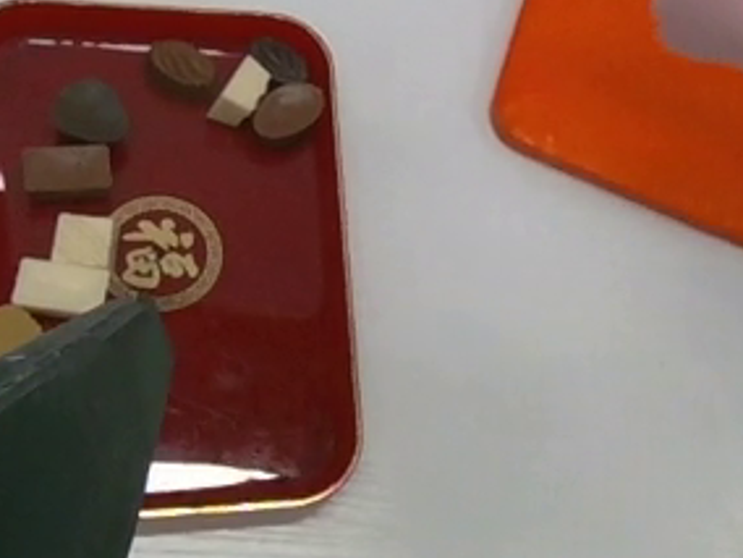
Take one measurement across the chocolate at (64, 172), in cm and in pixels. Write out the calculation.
True size ≈ 3.6 cm
Endpoints: (21, 175), (107, 170)
Size in the image = √((107 - 21)² + (175 - 170)²) = 86 px
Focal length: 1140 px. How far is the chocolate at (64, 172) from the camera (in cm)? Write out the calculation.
Depth = focal length · true size / size in the image = 1140 · 3.6 / 86 = 47.7 cm
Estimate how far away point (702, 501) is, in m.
0.544
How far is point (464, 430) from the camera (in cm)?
52.2
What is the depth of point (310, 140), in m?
0.554
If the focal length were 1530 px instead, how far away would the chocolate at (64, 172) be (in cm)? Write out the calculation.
Depth = focal length · true size / size in the image = 1530 · 3.6 / 86 = 64.0 cm
